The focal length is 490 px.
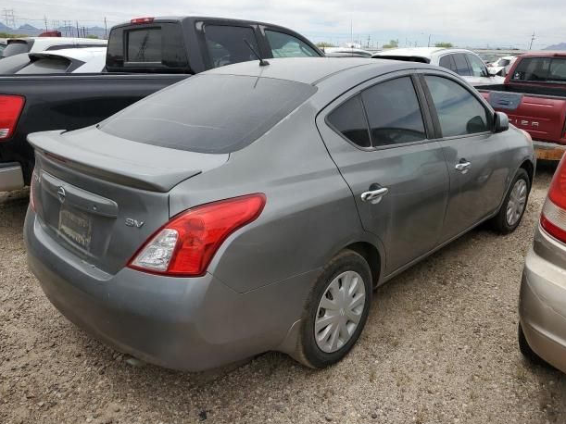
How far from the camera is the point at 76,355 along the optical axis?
9.03 ft

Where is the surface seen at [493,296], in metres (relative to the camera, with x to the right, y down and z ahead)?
(1.47, 0.59, 3.45)

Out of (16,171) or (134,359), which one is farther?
(16,171)

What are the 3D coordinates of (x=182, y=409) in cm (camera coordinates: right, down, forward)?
(-49, 96, 238)

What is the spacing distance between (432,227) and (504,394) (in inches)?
43.7

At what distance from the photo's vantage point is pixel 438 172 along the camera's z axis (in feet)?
10.3

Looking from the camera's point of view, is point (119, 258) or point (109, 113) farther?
point (109, 113)

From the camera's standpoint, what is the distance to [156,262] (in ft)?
6.40

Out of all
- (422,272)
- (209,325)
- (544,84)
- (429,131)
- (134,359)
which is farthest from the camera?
(544,84)

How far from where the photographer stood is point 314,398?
8.07ft

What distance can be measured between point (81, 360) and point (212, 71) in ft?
6.44

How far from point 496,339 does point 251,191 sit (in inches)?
73.5

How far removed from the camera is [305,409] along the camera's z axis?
2389 mm

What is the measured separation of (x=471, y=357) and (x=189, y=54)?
13.1ft

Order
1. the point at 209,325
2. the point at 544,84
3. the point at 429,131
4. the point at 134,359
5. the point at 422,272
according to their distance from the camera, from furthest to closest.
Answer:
the point at 544,84, the point at 422,272, the point at 429,131, the point at 134,359, the point at 209,325

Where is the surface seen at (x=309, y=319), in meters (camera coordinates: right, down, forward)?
(0.13, 0.52, 2.39)

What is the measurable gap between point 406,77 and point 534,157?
87.8 inches

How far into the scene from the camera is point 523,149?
171 inches

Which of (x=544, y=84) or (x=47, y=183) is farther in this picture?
(x=544, y=84)

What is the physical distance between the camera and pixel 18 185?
3.99m

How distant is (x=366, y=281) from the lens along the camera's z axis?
2.74 m

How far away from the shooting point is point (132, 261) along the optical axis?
200 centimetres

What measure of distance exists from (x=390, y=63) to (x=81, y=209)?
2.07 m
